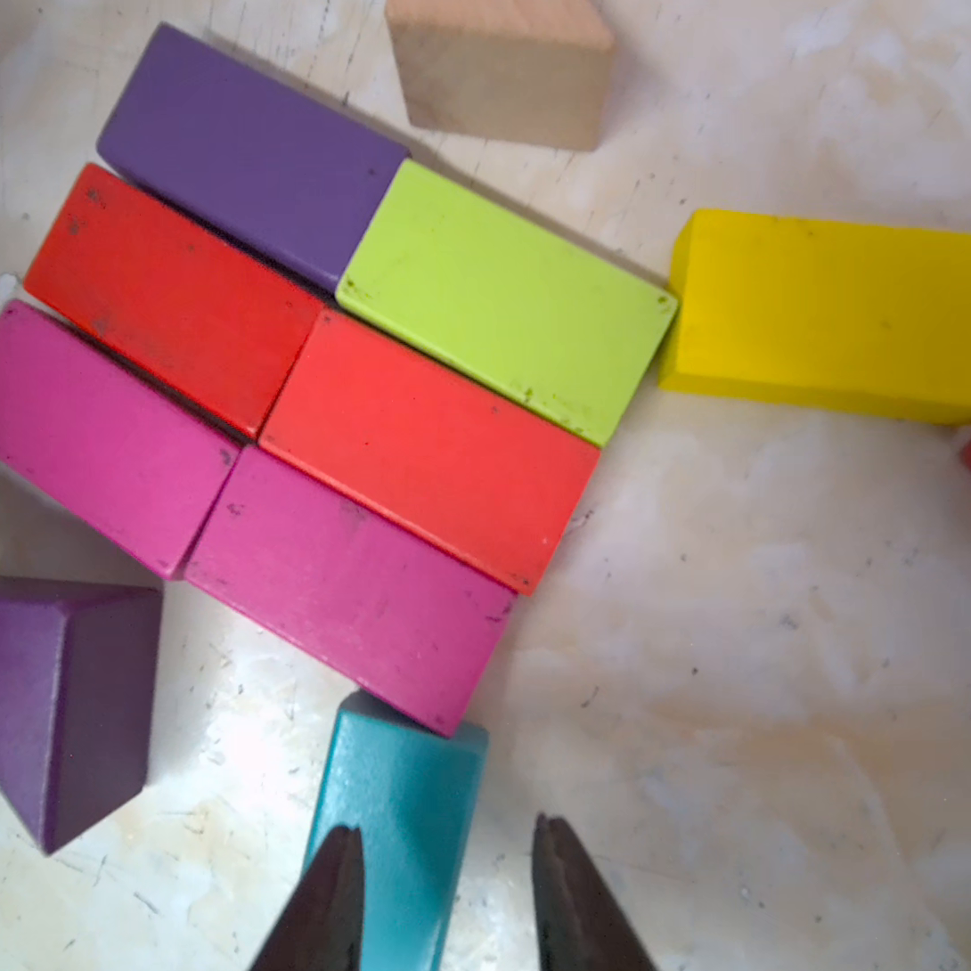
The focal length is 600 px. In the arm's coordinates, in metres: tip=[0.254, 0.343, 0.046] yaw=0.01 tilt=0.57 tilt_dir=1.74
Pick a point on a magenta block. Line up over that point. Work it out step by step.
Magenta block: pixel (93, 434)
Where the gripper would land: (457, 814)
Offset right in the picture ≈ -0.075 m
Offset up in the picture ≈ 0.068 m
Picture right, in the arm's axes = (cos(yaw), sin(yaw)) = (cos(0.01), sin(0.01)) = (1.000, 0.010)
Picture up, in the arm's axes = (-sin(yaw), cos(yaw)) = (-0.010, 1.000)
Move = offset right * picture right + offset up * picture up = -0.075 * (1.000, 0.010) + 0.068 * (-0.010, 1.000) = (-0.076, 0.067) m
Goal = tip + move = (0.254, 0.343) + (-0.076, 0.067) = (0.178, 0.410) m
Distance to move = sqrt((-0.076)^2 + 0.067^2) = 0.101 m
Lined up already (within 0.02 m)? 0.101 >= 0.02, so no
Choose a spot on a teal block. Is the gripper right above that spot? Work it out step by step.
Teal block: pixel (405, 787)
Where the gripper would land: (457, 814)
Offset right in the picture ≈ -0.010 m
Offset up in the picture ≈ 0.004 m
Picture right, in the arm's axes = (cos(yaw), sin(yaw)) = (cos(0.01), sin(0.01)) = (1.000, 0.010)
Picture up, in the arm's axes = (-sin(yaw), cos(yaw)) = (-0.010, 1.000)
Move = offset right * picture right + offset up * picture up = -0.010 * (1.000, 0.010) + 0.004 * (-0.010, 1.000) = (-0.010, 0.004) m
Goal = tip + move = (0.254, 0.343) + (-0.010, 0.004) = (0.244, 0.347) m
Distance to move = sqrt((-0.010)^2 + 0.004^2) = 0.011 m
Lined up (within 0.02 m)? 0.011 < 0.02, so yes
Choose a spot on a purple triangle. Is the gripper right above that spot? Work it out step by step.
Purple triangle: pixel (45, 696)
Where the gripper would land: (457, 814)
Offset right in the picture ≈ -0.071 m
Offset up in the picture ≈ 0.022 m
Picture right, in the arm's axes = (cos(yaw), sin(yaw)) = (cos(0.01), sin(0.01)) = (1.000, 0.010)
Picture up, in the arm's axes = (-sin(yaw), cos(yaw)) = (-0.010, 1.000)
Move = offset right * picture right + offset up * picture up = -0.071 * (1.000, 0.010) + 0.022 * (-0.010, 1.000) = (-0.071, 0.021) m
Goal = tip + move = (0.254, 0.343) + (-0.071, 0.021) = (0.183, 0.364) m
Distance to move = sqrt((-0.071)^2 + 0.021^2) = 0.074 m
Lined up (within 0.02 m)? 0.074 >= 0.02, so no
